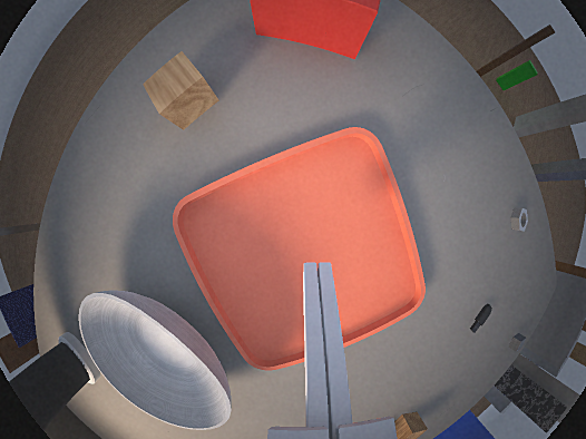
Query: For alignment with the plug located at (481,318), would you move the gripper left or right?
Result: For the plug located at (481,318), it's right.
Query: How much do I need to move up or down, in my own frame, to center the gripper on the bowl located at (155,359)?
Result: About 12 cm down.
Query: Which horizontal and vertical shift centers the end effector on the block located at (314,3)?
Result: Just 0 cm right and 15 cm up.
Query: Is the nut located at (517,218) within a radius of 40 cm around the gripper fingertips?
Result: Yes.
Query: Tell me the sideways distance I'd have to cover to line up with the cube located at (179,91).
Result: 8 cm left or so.
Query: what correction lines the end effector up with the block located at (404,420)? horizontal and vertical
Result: Roughly 13 cm right and 23 cm down.
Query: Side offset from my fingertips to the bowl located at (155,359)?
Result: It comes to 15 cm left.
